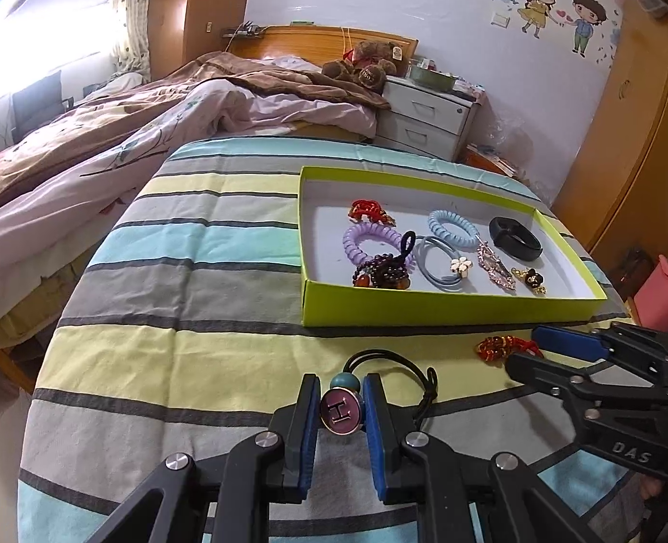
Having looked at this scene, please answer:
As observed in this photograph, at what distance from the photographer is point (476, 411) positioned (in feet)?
0.45

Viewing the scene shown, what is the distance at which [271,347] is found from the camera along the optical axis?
5.88 inches

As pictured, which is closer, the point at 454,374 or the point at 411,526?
the point at 411,526

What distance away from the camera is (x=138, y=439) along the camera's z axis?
97mm

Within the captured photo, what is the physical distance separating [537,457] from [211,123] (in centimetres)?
82.4

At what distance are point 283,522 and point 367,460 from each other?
4.8 cm

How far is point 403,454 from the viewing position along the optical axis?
68 millimetres

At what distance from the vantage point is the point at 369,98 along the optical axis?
1134 mm

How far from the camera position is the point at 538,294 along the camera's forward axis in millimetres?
220

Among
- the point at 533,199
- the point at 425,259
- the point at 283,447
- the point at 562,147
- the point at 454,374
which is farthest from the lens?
the point at 562,147

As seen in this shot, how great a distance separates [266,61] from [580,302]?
207.8cm

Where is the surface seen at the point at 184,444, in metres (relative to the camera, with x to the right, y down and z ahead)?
(-0.069, 0.075, 0.103)

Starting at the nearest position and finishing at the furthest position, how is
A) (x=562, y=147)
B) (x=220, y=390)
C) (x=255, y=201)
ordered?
(x=220, y=390) < (x=255, y=201) < (x=562, y=147)

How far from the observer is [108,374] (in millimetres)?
114

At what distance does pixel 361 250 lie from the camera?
0.680 ft

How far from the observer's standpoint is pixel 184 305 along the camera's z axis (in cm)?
15.7

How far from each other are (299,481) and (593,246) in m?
1.12

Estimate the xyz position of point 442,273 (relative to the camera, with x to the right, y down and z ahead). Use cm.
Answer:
(8.2, 0.0, 21.5)

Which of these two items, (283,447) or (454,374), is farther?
(454,374)

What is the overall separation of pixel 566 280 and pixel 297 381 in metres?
0.29

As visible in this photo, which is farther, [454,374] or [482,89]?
[482,89]

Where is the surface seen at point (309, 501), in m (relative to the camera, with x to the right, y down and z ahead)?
(-0.012, 0.095, 0.096)

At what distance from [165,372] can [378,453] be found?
11.4 cm
